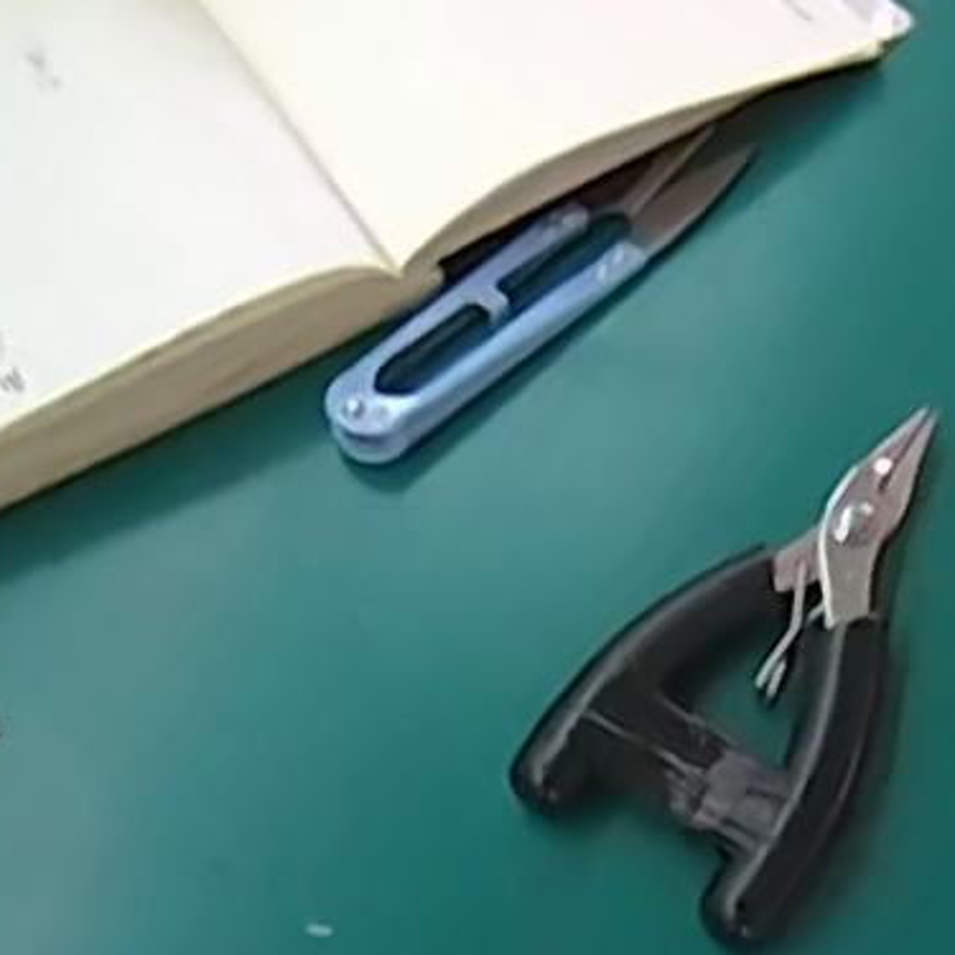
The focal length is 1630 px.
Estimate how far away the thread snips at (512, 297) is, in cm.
32.0
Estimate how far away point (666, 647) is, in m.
0.266
